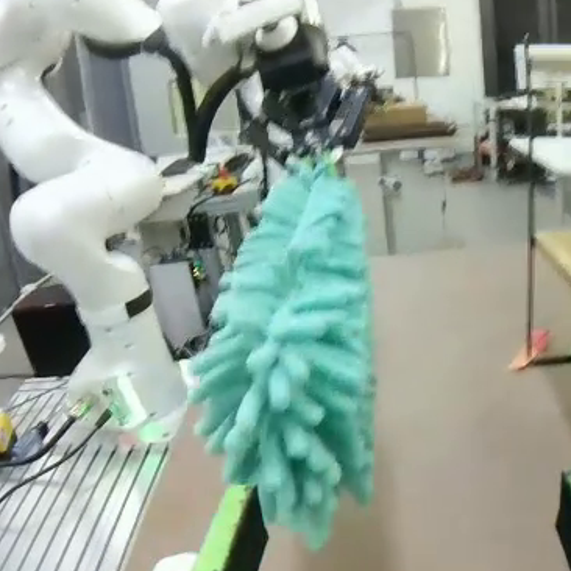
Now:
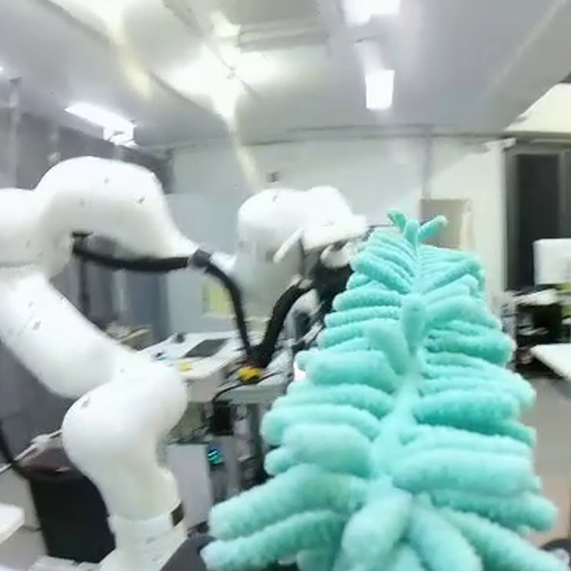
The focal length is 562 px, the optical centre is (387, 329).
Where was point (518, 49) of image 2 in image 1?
out of view
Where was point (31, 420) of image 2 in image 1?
[16, 271]
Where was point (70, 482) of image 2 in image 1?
[55, 311]
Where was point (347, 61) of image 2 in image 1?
out of view
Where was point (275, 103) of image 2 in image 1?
out of view
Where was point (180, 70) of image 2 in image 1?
out of view
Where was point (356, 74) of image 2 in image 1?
out of view
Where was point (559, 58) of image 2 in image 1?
out of view
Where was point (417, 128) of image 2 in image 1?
out of view
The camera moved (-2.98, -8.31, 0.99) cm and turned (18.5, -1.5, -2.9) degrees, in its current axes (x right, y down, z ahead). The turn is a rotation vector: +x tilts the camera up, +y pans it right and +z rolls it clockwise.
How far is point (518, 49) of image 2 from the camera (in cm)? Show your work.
In image 1: out of view, so can't triangulate
Estimated depth: about 322.3 cm
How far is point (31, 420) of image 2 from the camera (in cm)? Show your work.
In image 1: (16, 271)
Lens distortion: too large to triangulate
Estimated depth: about 407.6 cm
